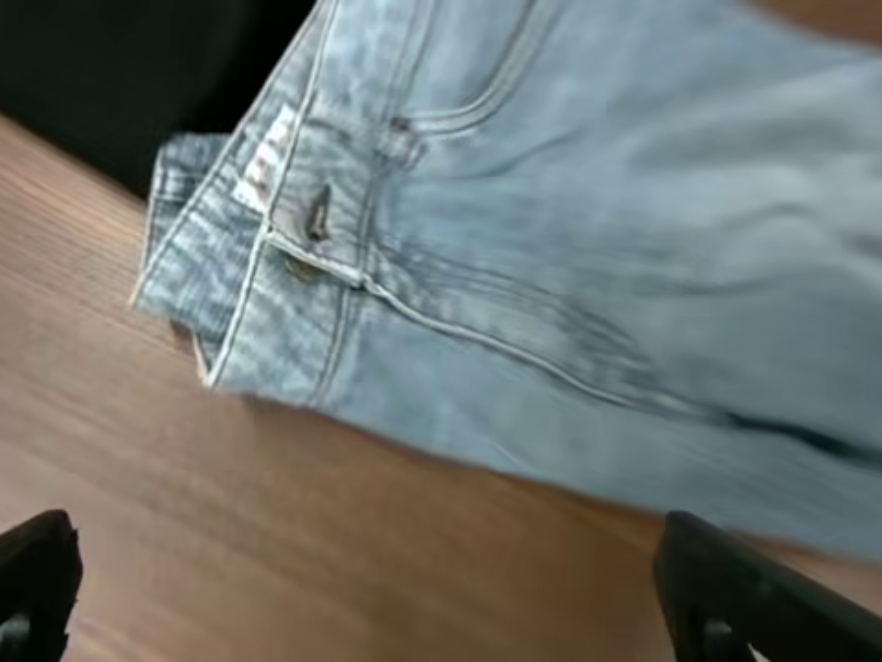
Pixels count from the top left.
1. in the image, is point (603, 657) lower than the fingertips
yes
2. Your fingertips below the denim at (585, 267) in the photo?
yes
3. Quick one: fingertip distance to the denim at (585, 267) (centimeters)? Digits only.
19.2
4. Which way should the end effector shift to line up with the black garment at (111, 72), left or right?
left
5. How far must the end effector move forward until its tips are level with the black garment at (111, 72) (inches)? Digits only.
7.6
